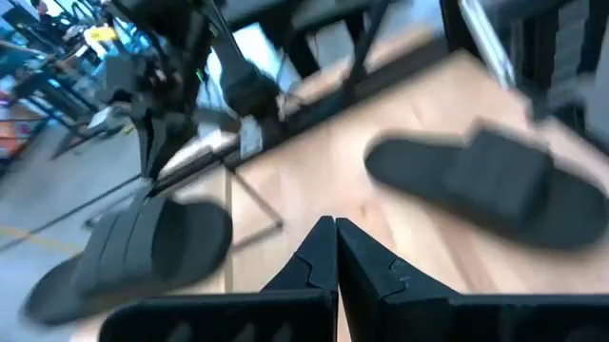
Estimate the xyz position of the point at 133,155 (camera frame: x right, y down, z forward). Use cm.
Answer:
(-172.0, -18.9, 304.1)

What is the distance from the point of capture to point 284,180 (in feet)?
1.755

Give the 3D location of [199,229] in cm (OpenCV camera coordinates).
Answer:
(-9.9, 5.1, 28.3)

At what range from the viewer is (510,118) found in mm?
403

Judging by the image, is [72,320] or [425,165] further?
[425,165]

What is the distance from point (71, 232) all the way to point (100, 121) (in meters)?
1.730

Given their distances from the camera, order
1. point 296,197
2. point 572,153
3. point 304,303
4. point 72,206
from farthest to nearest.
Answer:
1. point 72,206
2. point 296,197
3. point 572,153
4. point 304,303

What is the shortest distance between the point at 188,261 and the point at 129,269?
0.045 m

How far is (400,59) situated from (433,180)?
1.002 feet

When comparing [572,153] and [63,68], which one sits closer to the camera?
[572,153]

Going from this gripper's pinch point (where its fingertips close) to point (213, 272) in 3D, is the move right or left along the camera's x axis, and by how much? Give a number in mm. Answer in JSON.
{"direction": "left", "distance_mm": 88}

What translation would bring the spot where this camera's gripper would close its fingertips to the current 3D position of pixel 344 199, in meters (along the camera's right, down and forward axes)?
(0.045, 0.018, 0.337)

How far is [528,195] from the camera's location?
0.950 ft

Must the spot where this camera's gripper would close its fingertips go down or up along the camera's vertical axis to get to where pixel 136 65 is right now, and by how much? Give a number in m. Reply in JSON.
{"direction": "up", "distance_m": 0.128}

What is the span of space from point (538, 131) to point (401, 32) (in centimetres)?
35.9

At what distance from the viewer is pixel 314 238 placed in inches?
3.39

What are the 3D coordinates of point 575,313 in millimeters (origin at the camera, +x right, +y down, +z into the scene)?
(31, 16, 35)

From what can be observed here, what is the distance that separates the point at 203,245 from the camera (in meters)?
0.267

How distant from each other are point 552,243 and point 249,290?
35.0 centimetres

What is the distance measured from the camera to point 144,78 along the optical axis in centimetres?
32.0

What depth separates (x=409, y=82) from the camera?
1.784 ft

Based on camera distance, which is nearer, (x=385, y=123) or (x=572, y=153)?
(x=572, y=153)

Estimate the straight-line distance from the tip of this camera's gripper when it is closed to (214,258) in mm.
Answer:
177

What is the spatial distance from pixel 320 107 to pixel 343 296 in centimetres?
52.1

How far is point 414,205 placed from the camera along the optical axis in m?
0.389

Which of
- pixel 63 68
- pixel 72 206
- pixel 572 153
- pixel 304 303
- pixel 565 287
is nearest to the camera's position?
pixel 304 303

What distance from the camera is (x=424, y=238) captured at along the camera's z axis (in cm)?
35.7
